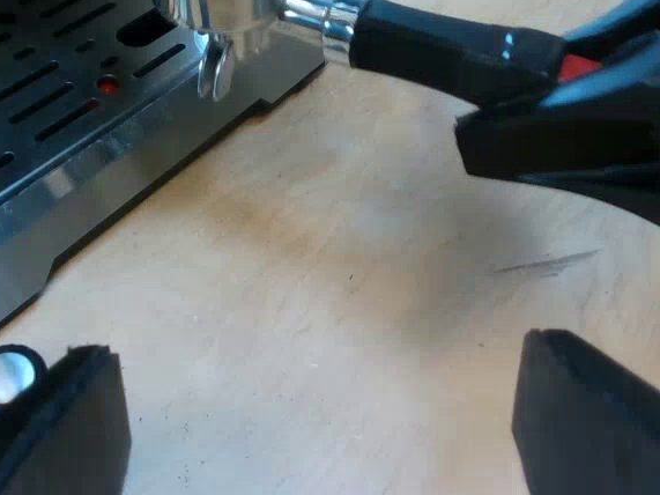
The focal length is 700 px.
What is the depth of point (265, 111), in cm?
42.9
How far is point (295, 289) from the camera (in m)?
0.35
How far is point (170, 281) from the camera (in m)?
0.34
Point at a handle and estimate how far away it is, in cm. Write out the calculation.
Location: (481, 64)
Opposite edges: (353, 36), (556, 78)
Size in pixels = sqrt((556 - 353)^2 + (78 - 36)^2) = 207 px
True size: about 7.0 cm
Depth = focal length * true size / size in pixels = 700 * 7.0 / 207 = 23.7 cm
